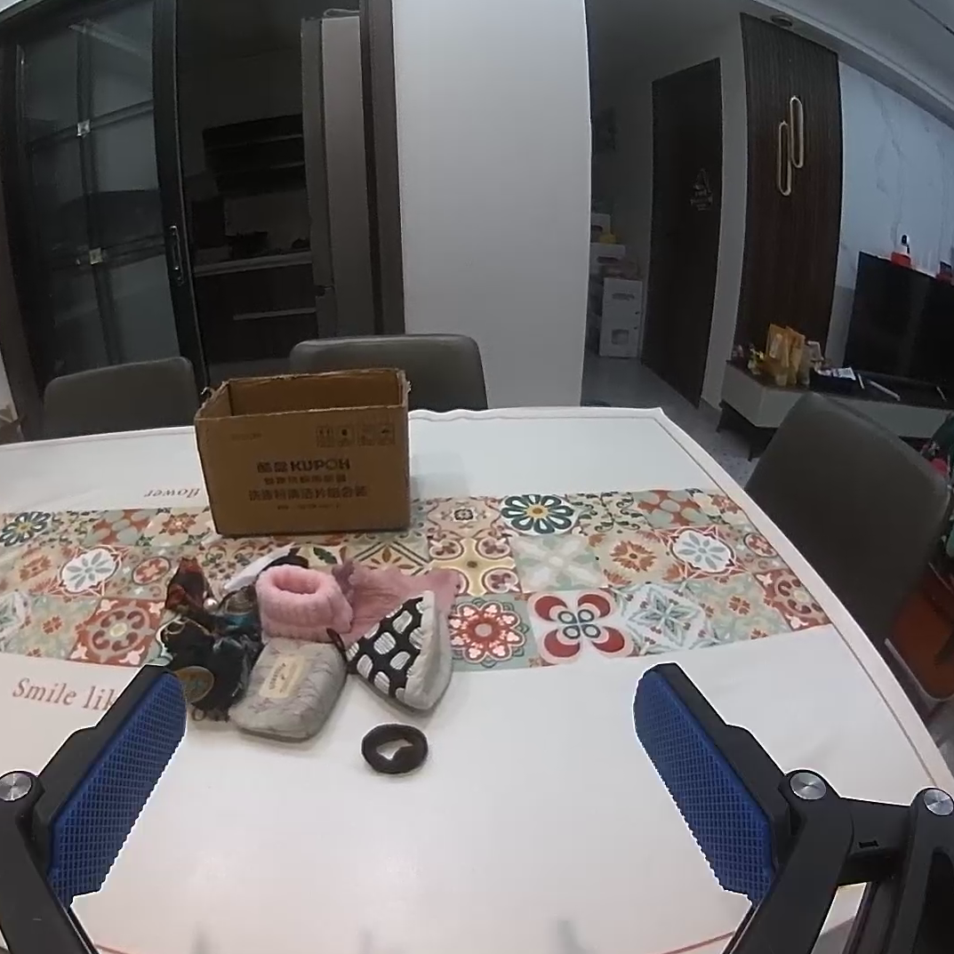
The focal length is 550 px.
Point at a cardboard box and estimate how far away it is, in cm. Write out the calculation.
Location: (294, 452)
Endpoints: (200, 458), (408, 448)
Span in the image = √((408 − 200)² + (458 − 448)²) = 208 px
True span ≈ 23.0 cm
Distance from the camera = focal length × true span / span in the image = 550 × 23.0 / 208 = 60.8 cm
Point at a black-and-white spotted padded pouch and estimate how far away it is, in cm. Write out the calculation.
Location: (403, 656)
Endpoints: (381, 619), (444, 692)
Span in the image = √((444 − 381)² + (692 − 619)²) = 96 px
True span ≈ 7.9 cm
Distance from the camera = focal length × true span / span in the image = 550 × 7.9 / 96 = 45.3 cm
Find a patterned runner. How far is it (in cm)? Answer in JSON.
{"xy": [625, 572], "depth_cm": 55.2}
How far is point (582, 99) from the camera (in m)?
1.263
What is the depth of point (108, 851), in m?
0.069
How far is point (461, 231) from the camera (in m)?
1.514
